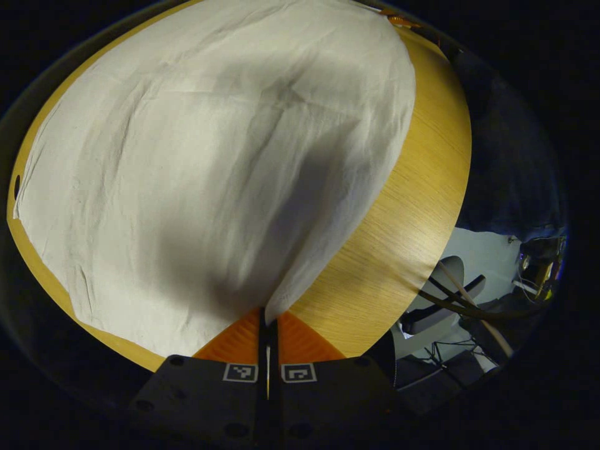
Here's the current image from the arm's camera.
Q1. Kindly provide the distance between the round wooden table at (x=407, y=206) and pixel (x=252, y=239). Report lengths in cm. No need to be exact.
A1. around 13 centimeters

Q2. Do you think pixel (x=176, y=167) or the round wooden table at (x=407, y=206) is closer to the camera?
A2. pixel (x=176, y=167)

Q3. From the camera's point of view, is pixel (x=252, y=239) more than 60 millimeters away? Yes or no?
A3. yes

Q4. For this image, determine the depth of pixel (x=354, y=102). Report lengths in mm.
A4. around 123 millimeters

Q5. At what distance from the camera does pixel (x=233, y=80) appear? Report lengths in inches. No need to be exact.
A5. around 4 inches

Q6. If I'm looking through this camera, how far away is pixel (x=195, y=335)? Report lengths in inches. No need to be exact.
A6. around 6 inches

